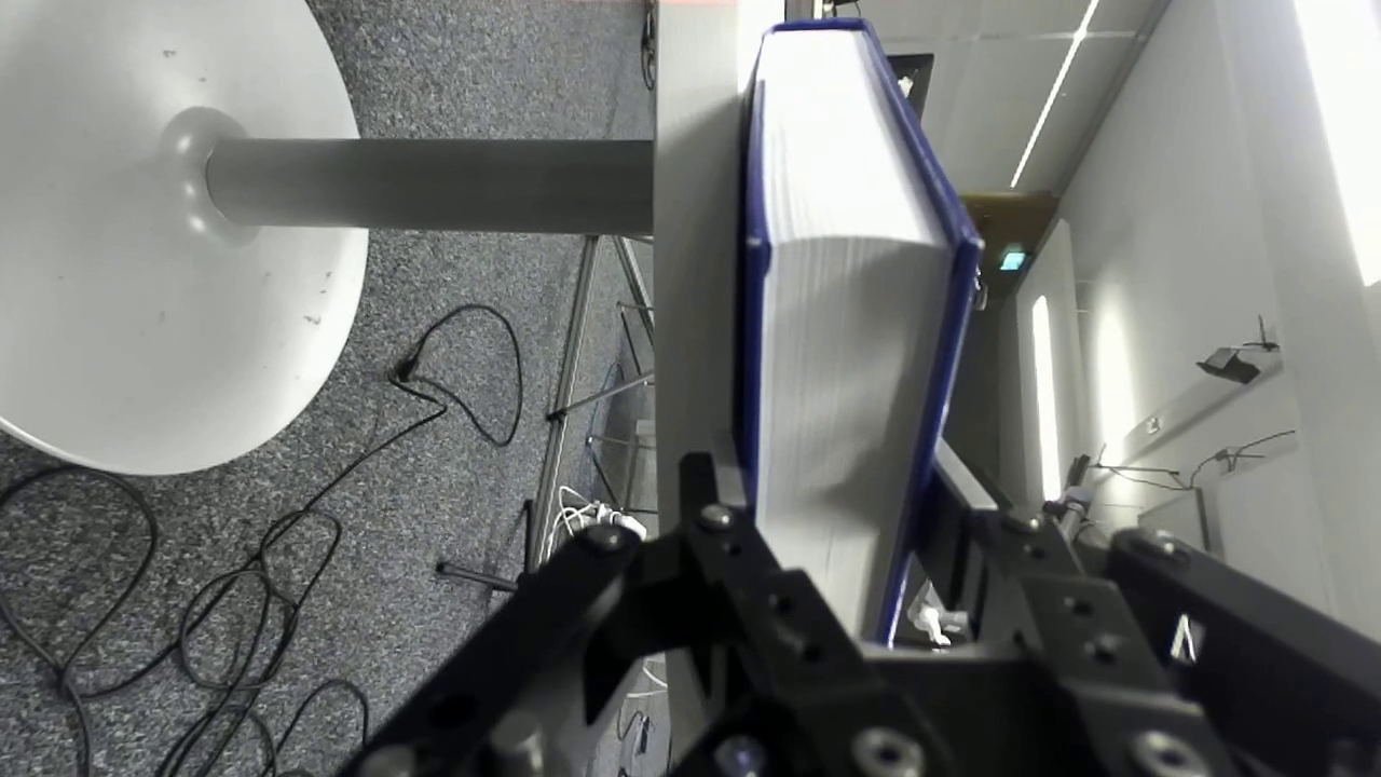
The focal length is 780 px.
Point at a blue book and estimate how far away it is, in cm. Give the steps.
Position in the image: (860, 235)
Edges: (742, 326), (962, 334)
Size in the image = √((962 − 742)² + (334 − 326)²) = 220 px
True size ≈ 4.0 cm
Depth = focal length × true size / size in the image = 780 × 4.0 / 220 = 14.2 cm
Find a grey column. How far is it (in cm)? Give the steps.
Position in the image: (568, 187)
Edges: (430, 141), (430, 229)
Size in the image = 229 − 141 = 88 px
True size ≈ 8.3 cm
Depth = focal length × true size / size in the image = 780 × 8.3 / 88 = 73.6 cm
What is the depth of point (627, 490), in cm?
247.8
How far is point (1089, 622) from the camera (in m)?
0.095
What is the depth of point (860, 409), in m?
0.152
